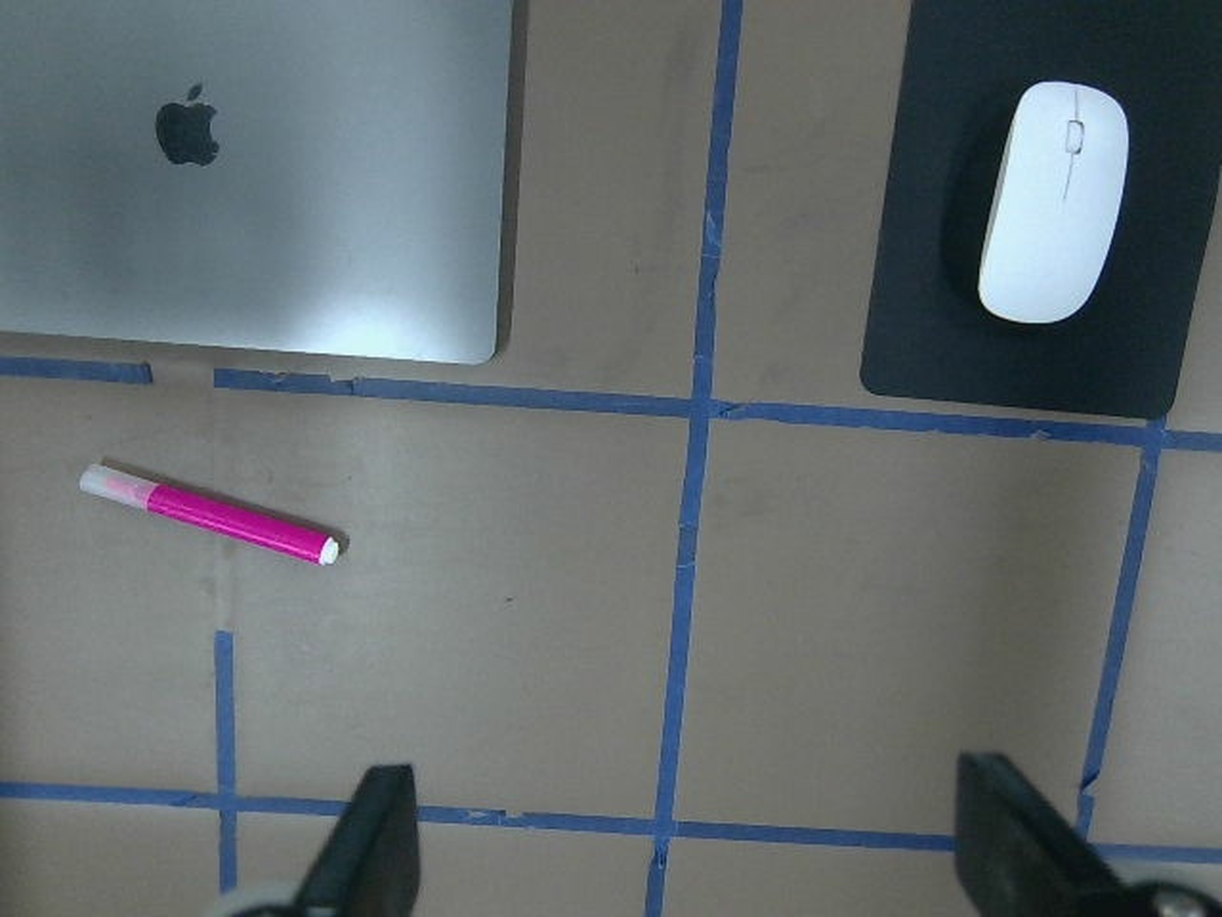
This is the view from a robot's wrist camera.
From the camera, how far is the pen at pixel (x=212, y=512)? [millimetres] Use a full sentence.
Measured from the camera, the pen at pixel (x=212, y=512) is 456 mm away.
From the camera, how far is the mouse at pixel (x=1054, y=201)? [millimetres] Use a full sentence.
Measured from the camera, the mouse at pixel (x=1054, y=201) is 416 mm away.
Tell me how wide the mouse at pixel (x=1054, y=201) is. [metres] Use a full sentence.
The width of the mouse at pixel (x=1054, y=201) is 0.06 m.
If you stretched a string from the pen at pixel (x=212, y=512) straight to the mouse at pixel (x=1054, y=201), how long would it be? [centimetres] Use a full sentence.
A string stretched from the pen at pixel (x=212, y=512) to the mouse at pixel (x=1054, y=201) would measure 44 cm.
